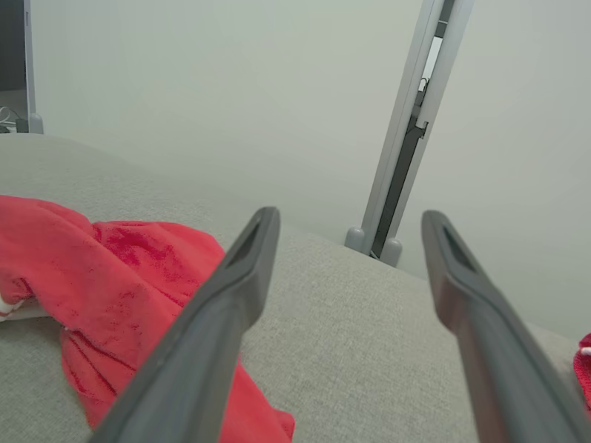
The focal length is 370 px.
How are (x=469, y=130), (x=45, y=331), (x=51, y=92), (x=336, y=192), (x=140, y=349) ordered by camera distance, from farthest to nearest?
(x=51, y=92), (x=336, y=192), (x=469, y=130), (x=45, y=331), (x=140, y=349)

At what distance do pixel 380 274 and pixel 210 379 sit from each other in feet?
1.231

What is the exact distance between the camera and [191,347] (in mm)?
68

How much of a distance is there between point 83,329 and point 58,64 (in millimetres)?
1083

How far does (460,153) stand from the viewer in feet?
2.127

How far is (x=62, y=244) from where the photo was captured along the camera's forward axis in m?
0.264

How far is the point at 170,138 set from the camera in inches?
37.53

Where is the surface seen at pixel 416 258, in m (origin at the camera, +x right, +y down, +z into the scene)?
(0.263, 0.080, 0.753)

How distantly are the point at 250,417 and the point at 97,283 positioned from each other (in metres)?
0.128

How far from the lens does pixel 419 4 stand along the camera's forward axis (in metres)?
0.606

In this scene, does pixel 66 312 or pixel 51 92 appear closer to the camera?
pixel 66 312

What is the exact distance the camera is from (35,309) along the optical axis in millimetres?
272

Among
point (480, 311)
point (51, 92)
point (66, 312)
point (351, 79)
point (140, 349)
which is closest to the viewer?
point (480, 311)

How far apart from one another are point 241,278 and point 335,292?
0.956ft

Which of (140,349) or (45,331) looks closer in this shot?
(140,349)

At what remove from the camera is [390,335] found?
0.312m

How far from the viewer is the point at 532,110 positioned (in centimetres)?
56.7

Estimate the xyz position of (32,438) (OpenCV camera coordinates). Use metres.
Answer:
(-0.143, 0.119, 0.210)

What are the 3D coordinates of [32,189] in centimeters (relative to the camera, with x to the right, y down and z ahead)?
(-30.1, -3.7, 45.9)

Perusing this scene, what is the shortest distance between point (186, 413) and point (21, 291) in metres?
0.241

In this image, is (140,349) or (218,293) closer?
(218,293)

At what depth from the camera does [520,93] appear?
569mm

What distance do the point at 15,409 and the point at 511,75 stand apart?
28.81 inches
